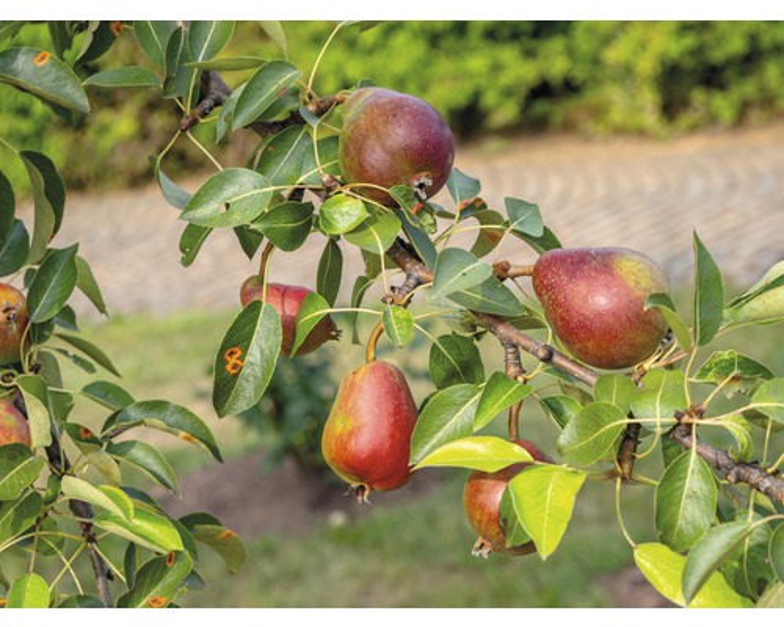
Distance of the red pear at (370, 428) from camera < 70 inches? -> Yes
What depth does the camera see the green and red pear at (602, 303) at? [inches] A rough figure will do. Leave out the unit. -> 37
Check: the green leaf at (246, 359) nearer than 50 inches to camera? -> Yes
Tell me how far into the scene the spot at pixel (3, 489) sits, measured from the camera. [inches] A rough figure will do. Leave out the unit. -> 40
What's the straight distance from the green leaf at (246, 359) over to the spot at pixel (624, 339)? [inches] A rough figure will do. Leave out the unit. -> 9
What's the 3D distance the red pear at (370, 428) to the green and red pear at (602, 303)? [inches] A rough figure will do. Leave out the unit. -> 6
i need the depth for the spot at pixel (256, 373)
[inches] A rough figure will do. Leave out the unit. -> 39
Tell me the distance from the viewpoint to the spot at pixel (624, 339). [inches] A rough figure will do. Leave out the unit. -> 37
